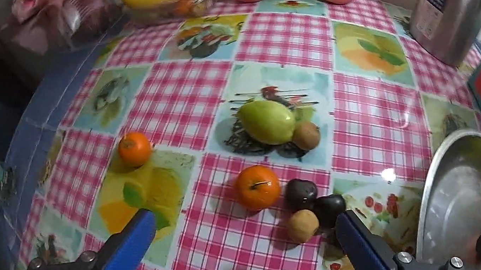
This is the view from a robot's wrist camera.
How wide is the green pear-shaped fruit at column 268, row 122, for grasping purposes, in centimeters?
Somewhere near 3.8 centimeters.
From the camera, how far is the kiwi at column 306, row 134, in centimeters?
The kiwi at column 306, row 134 sits about 18.2 centimeters away.
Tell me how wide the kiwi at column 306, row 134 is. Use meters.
About 0.025 meters, judging by the image.
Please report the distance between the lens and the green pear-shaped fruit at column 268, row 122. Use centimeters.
Roughly 18.1 centimeters.
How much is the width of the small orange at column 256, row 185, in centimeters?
3.5 centimeters wide.
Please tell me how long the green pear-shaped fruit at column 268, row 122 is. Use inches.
Around 2.1 inches long.
